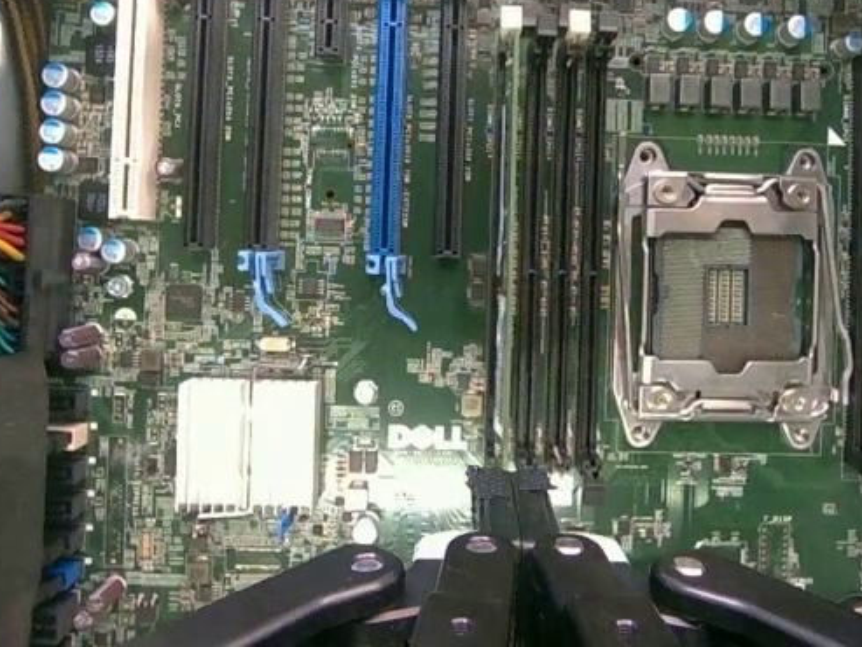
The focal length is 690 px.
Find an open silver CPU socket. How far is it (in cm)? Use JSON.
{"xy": [724, 282], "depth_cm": 23.4}
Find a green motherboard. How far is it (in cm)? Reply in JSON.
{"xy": [355, 385], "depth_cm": 23.1}
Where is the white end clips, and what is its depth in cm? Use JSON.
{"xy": [513, 18], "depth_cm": 21.7}
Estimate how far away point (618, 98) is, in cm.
23.6
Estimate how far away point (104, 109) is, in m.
0.229
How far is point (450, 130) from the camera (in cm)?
23.1
